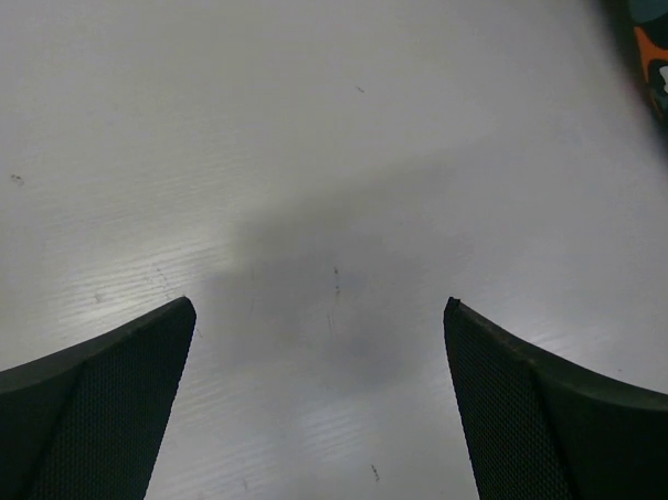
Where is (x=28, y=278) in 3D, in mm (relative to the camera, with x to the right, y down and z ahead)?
(-178, 17, 249)

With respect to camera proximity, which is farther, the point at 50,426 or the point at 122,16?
the point at 122,16

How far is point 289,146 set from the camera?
0.913ft

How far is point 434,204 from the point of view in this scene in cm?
29.4

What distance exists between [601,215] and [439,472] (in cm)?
21.8

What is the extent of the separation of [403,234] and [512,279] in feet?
0.28

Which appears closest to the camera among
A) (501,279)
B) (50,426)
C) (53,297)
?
(50,426)

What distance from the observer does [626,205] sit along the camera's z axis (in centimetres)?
32.2

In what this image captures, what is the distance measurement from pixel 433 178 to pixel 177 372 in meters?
0.22

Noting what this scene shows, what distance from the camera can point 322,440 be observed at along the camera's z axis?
277 mm

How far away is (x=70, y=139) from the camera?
0.26m

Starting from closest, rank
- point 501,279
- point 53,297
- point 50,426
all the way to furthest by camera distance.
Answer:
point 50,426 → point 53,297 → point 501,279

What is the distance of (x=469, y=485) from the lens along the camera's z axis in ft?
0.96

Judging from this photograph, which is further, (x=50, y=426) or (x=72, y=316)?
(x=72, y=316)

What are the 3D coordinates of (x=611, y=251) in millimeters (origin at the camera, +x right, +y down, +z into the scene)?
(205, 1, 318)

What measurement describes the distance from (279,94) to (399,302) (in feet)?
0.51

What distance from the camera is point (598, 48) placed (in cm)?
32.0

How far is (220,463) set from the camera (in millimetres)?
265

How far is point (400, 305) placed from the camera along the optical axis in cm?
28.8

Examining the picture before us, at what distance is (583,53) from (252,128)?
24.8 cm

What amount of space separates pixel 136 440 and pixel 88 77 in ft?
0.77

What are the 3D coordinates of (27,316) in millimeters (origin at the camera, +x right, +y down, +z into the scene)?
(-178, 38, 248)

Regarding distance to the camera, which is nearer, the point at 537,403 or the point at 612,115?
the point at 537,403
